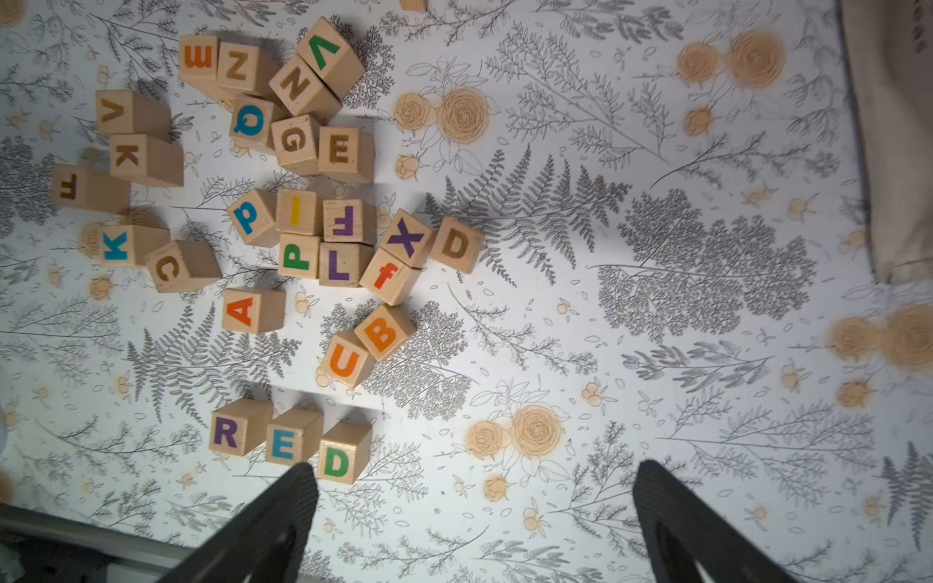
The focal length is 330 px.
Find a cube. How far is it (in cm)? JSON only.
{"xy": [254, 308], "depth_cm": 24.3}
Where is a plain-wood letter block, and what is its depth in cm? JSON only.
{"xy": [241, 420], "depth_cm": 24.8}
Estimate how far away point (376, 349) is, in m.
0.237
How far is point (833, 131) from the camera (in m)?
0.234
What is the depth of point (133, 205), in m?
0.279
